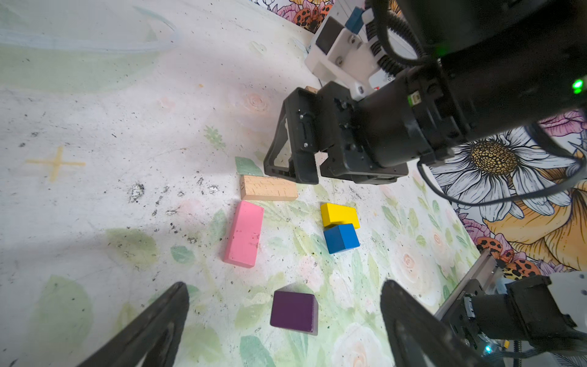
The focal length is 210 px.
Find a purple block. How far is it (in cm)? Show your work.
Position in the image: (293, 312)
Edges: (272, 308), (317, 315)
Size in the image = sqrt((317 - 272)^2 + (315 - 308)^2) = 46 px
True size: about 4.5 cm
Distance from the camera = focal length * true size / size in the image = 210 * 4.5 / 46 = 20.5 cm
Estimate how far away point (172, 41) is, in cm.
30.0
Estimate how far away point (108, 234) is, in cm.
16.7
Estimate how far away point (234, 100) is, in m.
0.313
